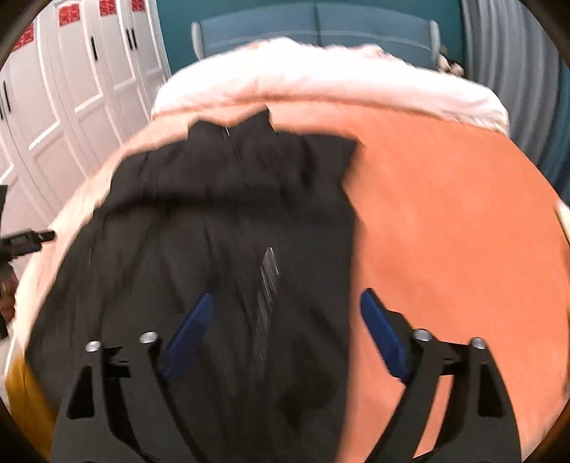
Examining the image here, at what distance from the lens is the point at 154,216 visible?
0.292 meters

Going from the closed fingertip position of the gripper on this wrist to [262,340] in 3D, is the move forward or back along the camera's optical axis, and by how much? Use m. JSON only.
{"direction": "forward", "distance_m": 0.042}

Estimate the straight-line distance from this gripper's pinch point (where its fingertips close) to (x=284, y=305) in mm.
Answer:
76

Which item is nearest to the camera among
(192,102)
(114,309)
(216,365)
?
(216,365)

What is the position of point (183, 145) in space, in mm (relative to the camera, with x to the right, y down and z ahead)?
(-171, -146, 319)

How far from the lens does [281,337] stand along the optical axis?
177 millimetres

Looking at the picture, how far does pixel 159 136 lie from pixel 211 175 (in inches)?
23.07

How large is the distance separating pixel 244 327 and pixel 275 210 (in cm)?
15.0

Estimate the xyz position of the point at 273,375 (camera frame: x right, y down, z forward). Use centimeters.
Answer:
(-1.0, 11.7, 15.2)

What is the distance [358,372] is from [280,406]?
76mm

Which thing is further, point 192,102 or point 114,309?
point 192,102

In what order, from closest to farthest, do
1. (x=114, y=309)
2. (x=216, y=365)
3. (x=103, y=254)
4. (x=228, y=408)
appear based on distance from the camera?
(x=228, y=408) < (x=216, y=365) < (x=114, y=309) < (x=103, y=254)

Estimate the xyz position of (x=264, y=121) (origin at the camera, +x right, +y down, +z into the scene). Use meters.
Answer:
(-0.046, -0.239, 0.432)

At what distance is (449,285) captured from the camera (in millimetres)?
199

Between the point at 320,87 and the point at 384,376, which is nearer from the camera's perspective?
the point at 384,376

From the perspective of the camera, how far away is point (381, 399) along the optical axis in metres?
0.138

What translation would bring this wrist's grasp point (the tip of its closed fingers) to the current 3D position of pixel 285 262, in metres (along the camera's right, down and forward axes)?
(-0.002, -0.005, 0.097)

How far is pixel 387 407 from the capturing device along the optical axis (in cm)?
13.1

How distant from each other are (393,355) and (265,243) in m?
0.189

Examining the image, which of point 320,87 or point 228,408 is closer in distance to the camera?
point 228,408

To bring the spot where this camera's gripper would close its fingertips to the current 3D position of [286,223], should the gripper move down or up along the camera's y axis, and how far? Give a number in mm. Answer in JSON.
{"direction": "up", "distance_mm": 47}

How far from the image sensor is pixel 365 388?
149 millimetres

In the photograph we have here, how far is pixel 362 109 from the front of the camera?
2.002ft

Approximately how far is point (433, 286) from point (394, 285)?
0.165ft

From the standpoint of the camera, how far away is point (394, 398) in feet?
0.443

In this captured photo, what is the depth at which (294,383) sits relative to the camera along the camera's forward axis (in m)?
0.147

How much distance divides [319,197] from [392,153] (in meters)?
0.248
